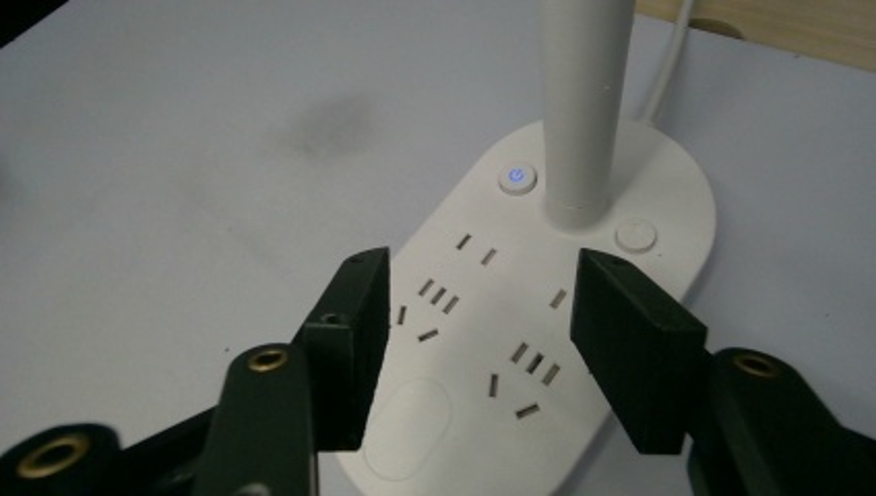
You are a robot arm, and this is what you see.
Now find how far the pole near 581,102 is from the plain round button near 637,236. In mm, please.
Best guess: 67 millimetres.
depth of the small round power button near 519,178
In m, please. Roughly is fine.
It's 0.19 metres away.
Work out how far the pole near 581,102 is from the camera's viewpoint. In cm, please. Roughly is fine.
About 12 centimetres.
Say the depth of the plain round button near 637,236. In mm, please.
I'd estimate 163 millimetres.
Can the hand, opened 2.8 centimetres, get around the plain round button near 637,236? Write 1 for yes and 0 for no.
1
